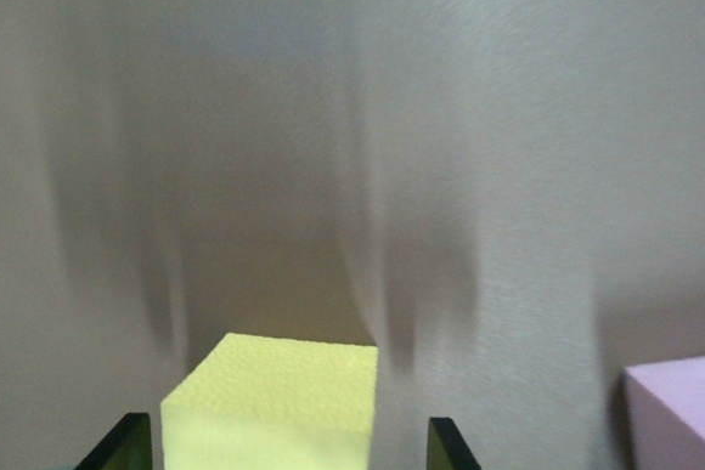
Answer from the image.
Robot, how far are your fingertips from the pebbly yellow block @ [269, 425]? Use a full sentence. Distance from the claw tips to the pebbly yellow block @ [269, 425] is estimated at 4.5 centimeters.
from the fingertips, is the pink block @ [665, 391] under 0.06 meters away Nope
